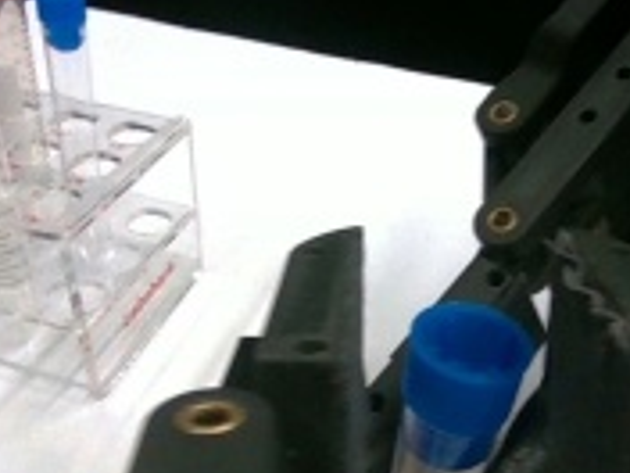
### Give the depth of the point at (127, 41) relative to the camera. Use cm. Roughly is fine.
~54 cm

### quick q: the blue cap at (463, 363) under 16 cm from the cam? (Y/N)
Y

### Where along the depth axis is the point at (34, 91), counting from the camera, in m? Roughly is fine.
~0.30 m

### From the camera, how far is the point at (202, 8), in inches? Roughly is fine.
~47 in

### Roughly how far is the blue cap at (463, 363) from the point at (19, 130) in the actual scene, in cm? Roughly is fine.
~24 cm

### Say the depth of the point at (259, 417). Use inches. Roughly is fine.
~3 in

